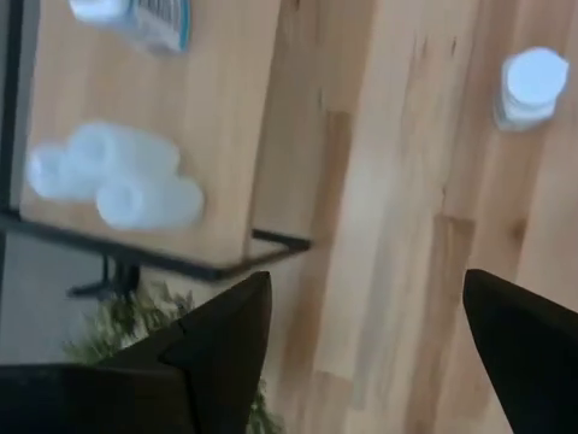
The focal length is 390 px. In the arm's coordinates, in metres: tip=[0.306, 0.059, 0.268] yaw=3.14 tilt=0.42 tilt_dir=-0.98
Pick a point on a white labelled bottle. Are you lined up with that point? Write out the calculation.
White labelled bottle: pixel (143, 204)
Spot straight below the gripper: (413, 240)
Error right in the image ~ -0.134 m
Error up in the image ~ 0.029 m
Image right, in the arm's axes = (cos(yaw), sin(yaw)) = (cos(3.14), sin(3.14)) = (-1.000, 0.002)
Image up, in the arm's axes = (-sin(yaw), cos(yaw)) = (-0.002, -1.000)
Move = error right * image right + error up * image up = -0.134 * (-1.000, 0.002) + 0.029 * (-0.002, -1.000) = (0.134, -0.029) m
New position = tip + move = (0.306, 0.059) + (0.134, -0.029) = (0.440, 0.030) m
Distance to move = sqrt(0.134**2 + (-0.029)**2) = 0.137 m
Lined up (within 0.02 m)? 0.137 >= 0.02, so no
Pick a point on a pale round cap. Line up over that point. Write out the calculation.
Pale round cap: pixel (537, 71)
Spot straight below the gripper: (413, 240)
Error right in the image ~ 0.089 m
Error up in the image ~ 0.121 m
Image right, in the arm's axes = (cos(yaw), sin(yaw)) = (cos(3.14), sin(3.14)) = (-1.000, 0.002)
Image up, in the arm's axes = (-sin(yaw), cos(yaw)) = (-0.002, -1.000)
Move = error right * image right + error up * image up = 0.089 * (-1.000, 0.002) + 0.121 * (-0.002, -1.000) = (-0.089, -0.121) m
New position = tip + move = (0.306, 0.059) + (-0.089, -0.121) = (0.217, -0.062) m
Distance to move = sqrt((-0.089)**2 + (-0.121)**2) = 0.150 m
Already lined up (within 0.02 m)? 0.150 >= 0.02, so no
